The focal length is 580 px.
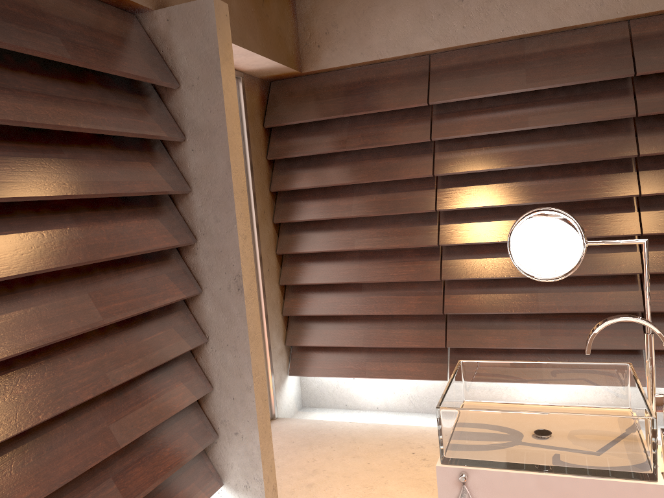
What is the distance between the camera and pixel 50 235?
5.15 feet

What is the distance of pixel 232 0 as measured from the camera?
8.66 ft

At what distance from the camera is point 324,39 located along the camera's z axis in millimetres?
3289

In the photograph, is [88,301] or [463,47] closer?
[88,301]

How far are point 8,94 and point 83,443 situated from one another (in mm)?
963

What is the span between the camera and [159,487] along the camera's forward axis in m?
1.98

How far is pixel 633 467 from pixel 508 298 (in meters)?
2.02

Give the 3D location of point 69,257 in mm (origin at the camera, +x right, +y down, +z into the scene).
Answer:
(-722, 24, 1583)

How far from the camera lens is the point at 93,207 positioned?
1.78 metres

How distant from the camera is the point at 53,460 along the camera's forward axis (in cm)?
153

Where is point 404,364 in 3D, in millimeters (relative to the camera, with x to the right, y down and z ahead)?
(420, 662, 3308)

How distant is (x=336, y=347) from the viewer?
3.50 m

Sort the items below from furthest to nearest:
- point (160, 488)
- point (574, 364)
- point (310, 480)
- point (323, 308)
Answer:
point (323, 308) → point (310, 480) → point (160, 488) → point (574, 364)

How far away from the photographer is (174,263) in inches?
83.2

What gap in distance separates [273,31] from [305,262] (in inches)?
51.9

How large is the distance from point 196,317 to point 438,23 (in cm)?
202

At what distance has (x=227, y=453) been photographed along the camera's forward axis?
221 cm

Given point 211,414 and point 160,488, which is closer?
point 160,488

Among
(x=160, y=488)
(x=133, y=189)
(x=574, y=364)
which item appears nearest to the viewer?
(x=574, y=364)

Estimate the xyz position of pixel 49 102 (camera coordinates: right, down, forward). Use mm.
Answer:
(-776, -402, 1580)

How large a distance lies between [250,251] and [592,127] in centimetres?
186

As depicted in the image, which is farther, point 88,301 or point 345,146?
point 345,146

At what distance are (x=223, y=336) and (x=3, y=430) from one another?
2.89 feet
